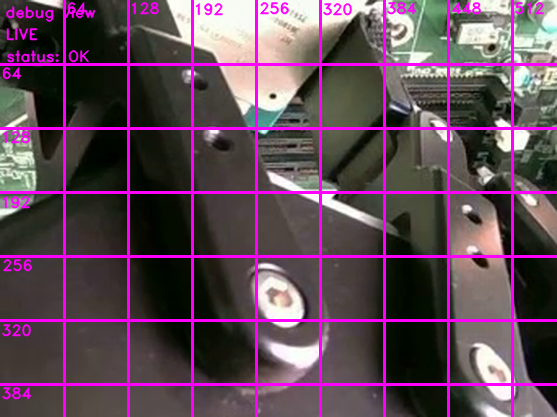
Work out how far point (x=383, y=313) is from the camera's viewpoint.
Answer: ~8.9 centimeters
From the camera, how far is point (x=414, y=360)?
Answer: ~8.4 centimeters
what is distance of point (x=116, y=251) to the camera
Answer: ~7.4 centimeters
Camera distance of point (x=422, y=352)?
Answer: ~8.3 centimeters
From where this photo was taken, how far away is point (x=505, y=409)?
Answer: ~7.7 centimeters
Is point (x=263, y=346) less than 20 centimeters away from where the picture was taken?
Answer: Yes
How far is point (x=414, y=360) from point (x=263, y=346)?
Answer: ~2.7 centimeters
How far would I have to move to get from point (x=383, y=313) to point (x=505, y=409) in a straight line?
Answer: ~2.0 centimeters
